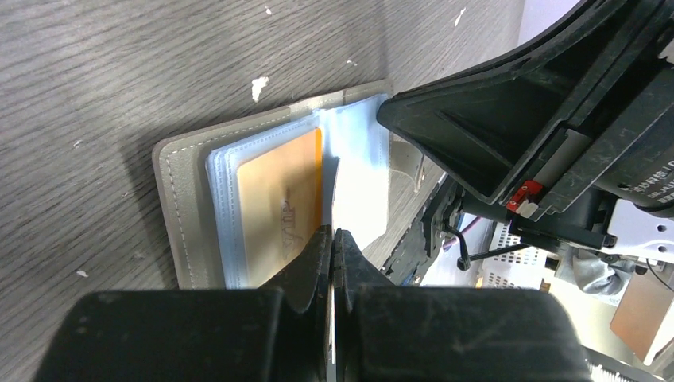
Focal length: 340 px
Query: I need to know which is nearer the camera, the spot at (650, 131) or the spot at (118, 116).
A: the spot at (118, 116) B: the spot at (650, 131)
Result: A
Query: The spot at (171, 166) from the spot at (650, 131), distance?
A: 17.1 cm B: 140.3 cm C: 69.6 cm D: 34.5 cm
Result: A
Query: Looking at this photo, what's the depth of the spot at (257, 252)?
A: 13.6 cm B: 7.2 cm C: 3.8 cm D: 25.7 cm
Result: A
Query: From where this photo was taken, how far away is the spot at (228, 64)?
A: 7.6 cm B: 11.7 cm
Result: B
Query: Roughly how far is the spot at (228, 64) from the spot at (438, 107) in the actual scene?
A: 5.2 cm B: 10.9 cm C: 22.9 cm
Result: B
